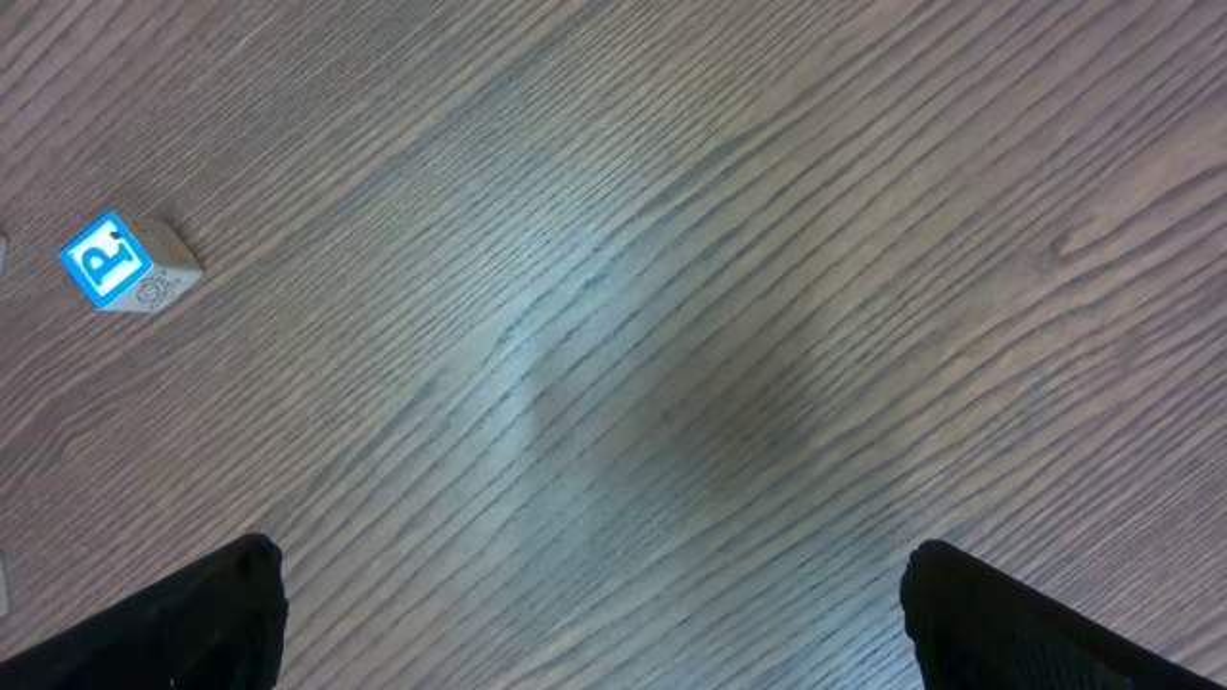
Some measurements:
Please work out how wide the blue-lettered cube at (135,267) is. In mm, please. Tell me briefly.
42 mm or so.

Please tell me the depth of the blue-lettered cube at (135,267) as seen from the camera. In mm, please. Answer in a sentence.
It's 248 mm away.

